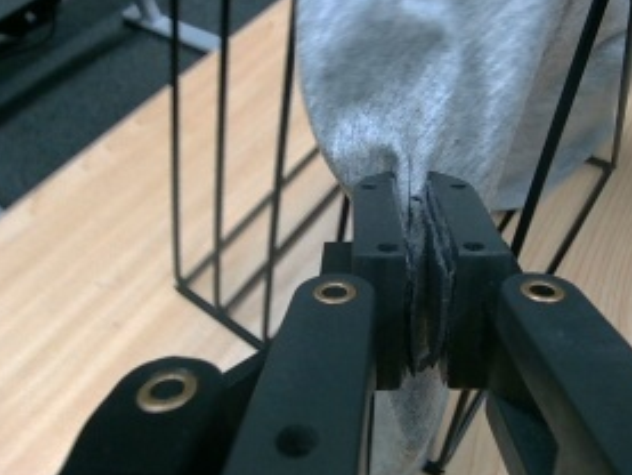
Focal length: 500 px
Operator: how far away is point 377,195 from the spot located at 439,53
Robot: 0.059 m
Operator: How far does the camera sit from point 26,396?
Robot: 0.255 m
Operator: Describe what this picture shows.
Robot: A black robotic gripper is pinching a piece of grey fabric beside a thin black wire frame on a light wooden surface.
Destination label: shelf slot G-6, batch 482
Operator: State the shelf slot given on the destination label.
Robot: Slot G-6
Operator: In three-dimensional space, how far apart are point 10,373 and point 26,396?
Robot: 0.018 m
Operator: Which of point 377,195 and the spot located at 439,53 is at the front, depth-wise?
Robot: Point 377,195
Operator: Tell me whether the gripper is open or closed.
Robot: Closed on the fabric
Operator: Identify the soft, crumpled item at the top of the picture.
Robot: It is a piece of grey fabric.
